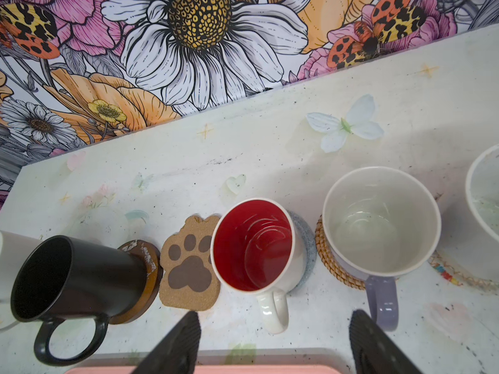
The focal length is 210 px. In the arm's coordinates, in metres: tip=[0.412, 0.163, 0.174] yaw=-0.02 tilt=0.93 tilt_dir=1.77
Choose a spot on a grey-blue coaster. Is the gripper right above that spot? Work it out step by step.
Grey-blue coaster: pixel (311, 261)
Spot straight below the gripper: (317, 311)
Gap right in the image ~ -0.002 m
Gap up in the image ~ 0.050 m
Image right, in the arm's axes = (cos(yaw), sin(yaw)) = (cos(-0.02), sin(-0.02)) = (1.000, -0.020)
Image up, in the arm's axes = (-sin(yaw), cos(yaw)) = (0.020, 1.000)
Move = gap right * image right + gap up * image up = -0.002 * (1.000, -0.020) + 0.050 * (0.020, 1.000) = (-0.001, 0.050) m
Target = tip + move = (0.412, 0.163) + (-0.001, 0.050) = (0.411, 0.213) m
Length of the move = sqrt((-0.001)**2 + 0.050**2) = 0.050 m
Lined up (within 0.02 m)? 0.050 >= 0.02, so no
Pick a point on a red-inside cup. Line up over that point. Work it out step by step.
Red-inside cup: pixel (252, 244)
Spot straight below the gripper: (317, 311)
Gap right in the image ~ -0.074 m
Gap up in the image ~ 0.072 m
Image right, in the arm's axes = (cos(yaw), sin(yaw)) = (cos(-0.02), sin(-0.02)) = (1.000, -0.020)
Image up, in the arm's axes = (-sin(yaw), cos(yaw)) = (0.020, 1.000)
Move = gap right * image right + gap up * image up = -0.074 * (1.000, -0.020) + 0.072 * (0.020, 1.000) = (-0.073, 0.073) m
Target = tip + move = (0.412, 0.163) + (-0.073, 0.073) = (0.339, 0.236) m
Length of the move = sqrt((-0.073)**2 + 0.073**2) = 0.103 m
Lined up before moving (within 0.02 m)? 0.103 >= 0.02, so no
